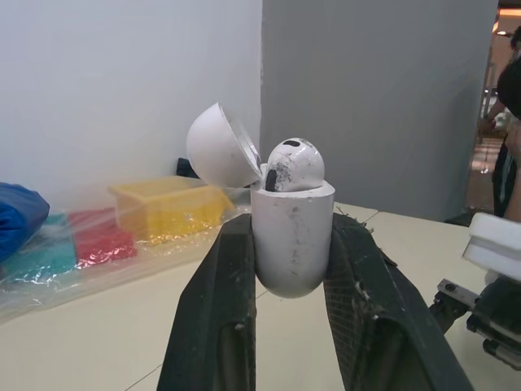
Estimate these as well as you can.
[request] What is the Euclidean distance between the lid at (223, 155) and the yellow box at (167, 208)?
[reply] 45 centimetres.
[request] Which of the lid at (223, 155) and the yellow box at (167, 208) is at the greater distance from the camera?
[reply] The yellow box.
